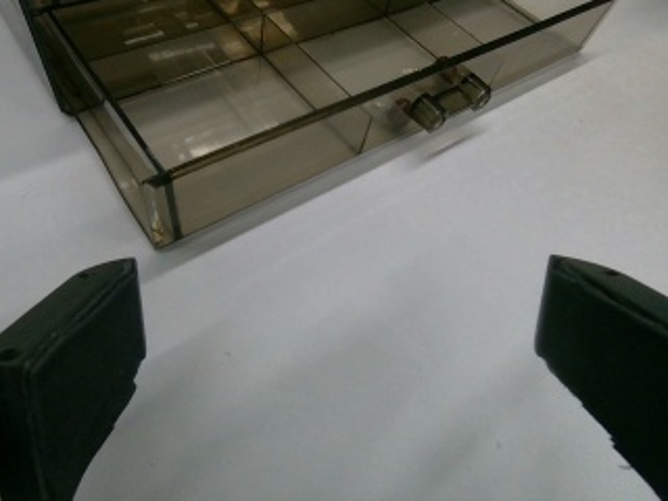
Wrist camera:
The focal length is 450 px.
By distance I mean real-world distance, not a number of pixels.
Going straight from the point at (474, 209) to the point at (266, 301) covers 83 millimetres.
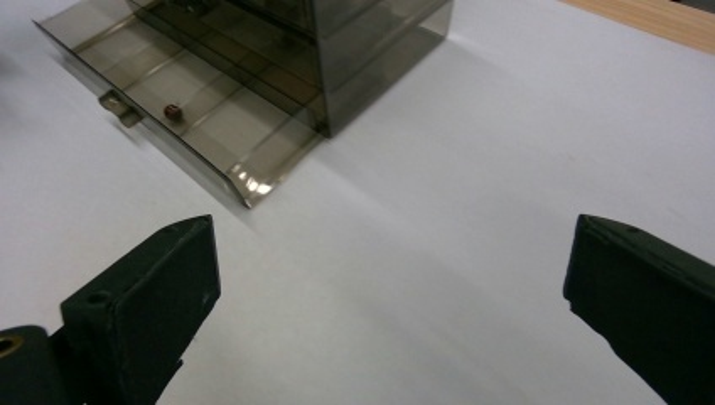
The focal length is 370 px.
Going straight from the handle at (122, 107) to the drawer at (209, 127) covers 55 millimetres.
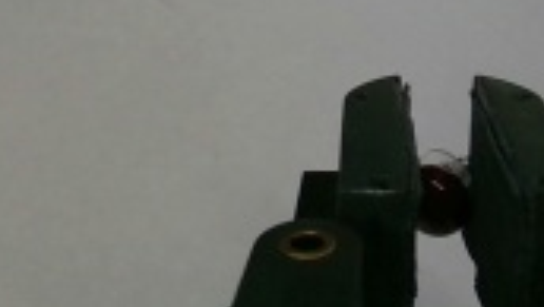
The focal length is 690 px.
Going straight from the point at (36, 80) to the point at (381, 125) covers 151 millimetres.
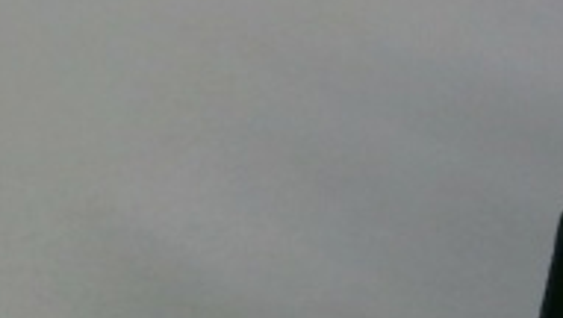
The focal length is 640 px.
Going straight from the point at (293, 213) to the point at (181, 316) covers 36 millimetres.
